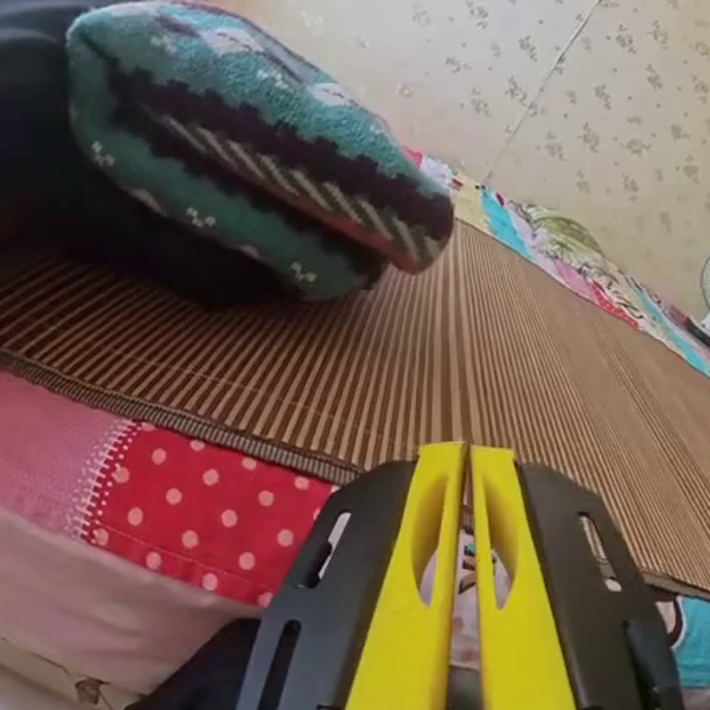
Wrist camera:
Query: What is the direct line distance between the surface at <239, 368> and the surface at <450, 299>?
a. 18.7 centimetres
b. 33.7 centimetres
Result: b
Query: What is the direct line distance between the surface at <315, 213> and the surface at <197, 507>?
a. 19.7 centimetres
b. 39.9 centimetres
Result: a
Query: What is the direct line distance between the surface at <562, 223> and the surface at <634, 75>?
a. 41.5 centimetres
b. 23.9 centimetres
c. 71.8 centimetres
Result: c
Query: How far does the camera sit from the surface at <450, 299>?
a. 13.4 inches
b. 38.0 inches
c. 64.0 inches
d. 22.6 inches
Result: d
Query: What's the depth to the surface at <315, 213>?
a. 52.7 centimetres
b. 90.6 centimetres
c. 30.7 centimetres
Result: c
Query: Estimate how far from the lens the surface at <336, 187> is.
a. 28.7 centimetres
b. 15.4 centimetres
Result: a
